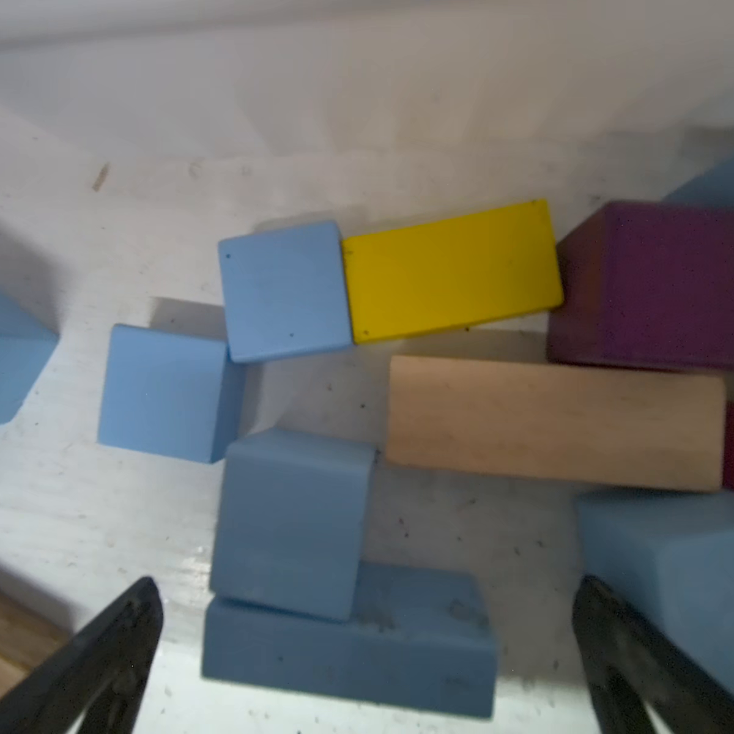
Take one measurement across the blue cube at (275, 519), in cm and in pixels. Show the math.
True size ≈ 3.0 cm
Edges: (218, 511), (363, 533)
Apparent size = sqrt((363 - 218)^2 + (533 - 511)^2) = 147 px
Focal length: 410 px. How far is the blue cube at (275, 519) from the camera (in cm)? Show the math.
Depth = focal length * true size / apparent size = 410 * 3.0 / 147 = 8.4 cm
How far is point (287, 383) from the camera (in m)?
0.11
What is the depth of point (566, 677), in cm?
10.8
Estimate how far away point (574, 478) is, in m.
0.09
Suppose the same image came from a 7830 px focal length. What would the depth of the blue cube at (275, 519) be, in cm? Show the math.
Depth = focal length * true size / apparent size = 7830 * 3.0 / 147 = 159.8 cm
